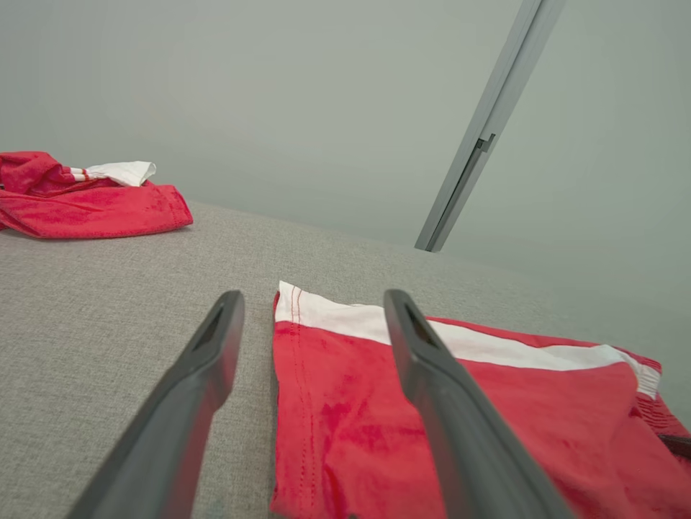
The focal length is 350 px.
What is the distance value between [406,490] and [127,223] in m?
0.305

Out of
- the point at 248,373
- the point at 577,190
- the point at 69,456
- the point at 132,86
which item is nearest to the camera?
the point at 69,456

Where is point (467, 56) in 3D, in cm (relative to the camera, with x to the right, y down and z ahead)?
(20.9, -34.9, 62.5)

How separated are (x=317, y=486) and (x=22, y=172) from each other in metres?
0.335

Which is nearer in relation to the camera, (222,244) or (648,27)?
(222,244)

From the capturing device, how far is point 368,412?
0.196 meters

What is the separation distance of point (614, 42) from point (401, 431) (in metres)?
0.778

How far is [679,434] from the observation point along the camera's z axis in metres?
0.257

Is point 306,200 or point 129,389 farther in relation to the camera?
point 306,200

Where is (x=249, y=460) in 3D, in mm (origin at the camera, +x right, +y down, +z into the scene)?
(-48, 101, 169)

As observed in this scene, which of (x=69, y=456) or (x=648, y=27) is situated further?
(x=648, y=27)

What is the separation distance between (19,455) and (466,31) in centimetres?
74.7

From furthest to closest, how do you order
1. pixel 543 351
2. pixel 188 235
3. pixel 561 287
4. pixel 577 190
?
pixel 577 190, pixel 561 287, pixel 188 235, pixel 543 351

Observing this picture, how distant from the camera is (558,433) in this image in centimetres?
21.5

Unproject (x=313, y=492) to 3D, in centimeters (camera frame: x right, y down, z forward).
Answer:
(-1.4, 10.0, 14.5)

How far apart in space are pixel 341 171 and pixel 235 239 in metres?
0.398

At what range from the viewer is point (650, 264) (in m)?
0.862

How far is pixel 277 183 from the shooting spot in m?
0.708

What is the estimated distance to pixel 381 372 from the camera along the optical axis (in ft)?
0.751

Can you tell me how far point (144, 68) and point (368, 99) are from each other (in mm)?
392

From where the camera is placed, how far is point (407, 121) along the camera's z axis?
2.198 ft

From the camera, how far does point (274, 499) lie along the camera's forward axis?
0.140 metres

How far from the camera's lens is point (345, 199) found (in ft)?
2.418
